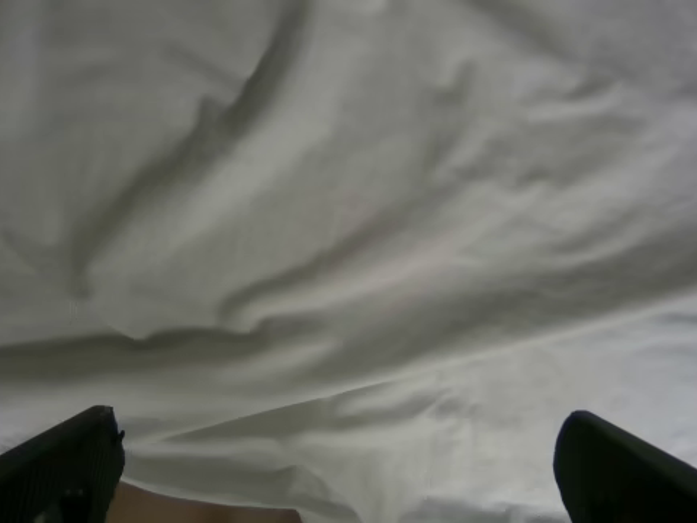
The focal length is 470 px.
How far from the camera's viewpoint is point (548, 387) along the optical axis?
10.18 inches

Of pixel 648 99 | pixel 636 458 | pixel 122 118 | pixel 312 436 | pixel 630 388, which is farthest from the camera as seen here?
pixel 312 436

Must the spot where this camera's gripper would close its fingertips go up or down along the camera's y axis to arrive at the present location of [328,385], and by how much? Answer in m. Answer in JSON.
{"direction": "down", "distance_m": 0.037}

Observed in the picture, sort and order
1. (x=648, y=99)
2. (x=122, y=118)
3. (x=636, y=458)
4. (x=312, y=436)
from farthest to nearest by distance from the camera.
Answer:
(x=312, y=436) > (x=122, y=118) > (x=648, y=99) > (x=636, y=458)

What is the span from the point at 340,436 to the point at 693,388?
196 mm

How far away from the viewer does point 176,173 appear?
8.52 inches

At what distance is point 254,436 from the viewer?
300 mm

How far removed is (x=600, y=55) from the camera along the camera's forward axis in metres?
0.18

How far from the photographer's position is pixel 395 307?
0.794 feet

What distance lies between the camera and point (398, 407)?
0.906ft

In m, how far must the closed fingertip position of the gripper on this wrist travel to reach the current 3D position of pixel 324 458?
0.23

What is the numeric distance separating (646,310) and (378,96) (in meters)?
0.17

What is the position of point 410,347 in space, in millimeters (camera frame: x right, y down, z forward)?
(33, 46, 254)

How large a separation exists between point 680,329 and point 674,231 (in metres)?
0.06

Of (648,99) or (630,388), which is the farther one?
(630,388)

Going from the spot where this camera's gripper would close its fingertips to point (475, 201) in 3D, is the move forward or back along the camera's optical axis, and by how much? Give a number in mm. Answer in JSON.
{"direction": "forward", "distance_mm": 116}

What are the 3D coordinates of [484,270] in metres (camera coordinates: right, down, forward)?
(0.065, 0.005, 0.227)

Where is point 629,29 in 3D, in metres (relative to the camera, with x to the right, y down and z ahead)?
(0.104, -0.085, 0.174)

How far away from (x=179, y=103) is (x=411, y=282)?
13.4 centimetres

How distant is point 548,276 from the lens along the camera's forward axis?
226mm

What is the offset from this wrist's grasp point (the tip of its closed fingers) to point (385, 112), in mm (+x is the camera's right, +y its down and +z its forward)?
(17, -96, 101)

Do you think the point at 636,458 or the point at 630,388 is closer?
the point at 636,458

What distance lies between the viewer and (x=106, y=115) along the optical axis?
0.21 metres

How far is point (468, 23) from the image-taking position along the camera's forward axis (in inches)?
6.99

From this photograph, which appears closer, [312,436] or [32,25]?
[32,25]

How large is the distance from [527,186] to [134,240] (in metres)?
0.19

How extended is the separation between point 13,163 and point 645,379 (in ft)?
1.11
